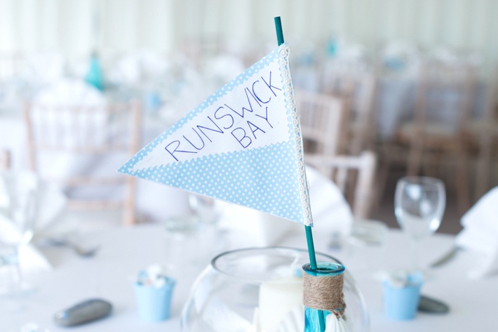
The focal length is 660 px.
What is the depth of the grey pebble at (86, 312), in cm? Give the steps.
Endpoints: (53, 322), (112, 304)
True span: about 8.6 cm
Apparent span = sqrt((112 - 53)^2 + (322 - 304)^2) = 62 px
Depth = focal length * true span / apparent span = 660 * 8.6 / 62 = 91.5 cm
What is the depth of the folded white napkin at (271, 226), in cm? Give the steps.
Endpoints: (217, 223), (348, 203)
True span: about 27.6 cm
Apparent span = sqrt((348 - 217)^2 + (223 - 203)^2) = 133 px
Depth = focal length * true span / apparent span = 660 * 27.6 / 133 = 137.0 cm
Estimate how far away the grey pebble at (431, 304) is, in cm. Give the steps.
Endpoints: (418, 303), (450, 309)
True span: about 5.0 cm
Apparent span = sqrt((450 - 418)^2 + (309 - 303)^2) = 33 px
Depth = focal length * true span / apparent span = 660 * 5.0 / 33 = 100.0 cm
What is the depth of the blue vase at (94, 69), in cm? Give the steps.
Endpoints: (94, 52), (100, 90)
True span: about 17.7 cm
Apparent span = sqrt((100 - 94)^2 + (90 - 52)^2) = 38 px
Depth = focal length * true span / apparent span = 660 * 17.7 / 38 = 307.4 cm
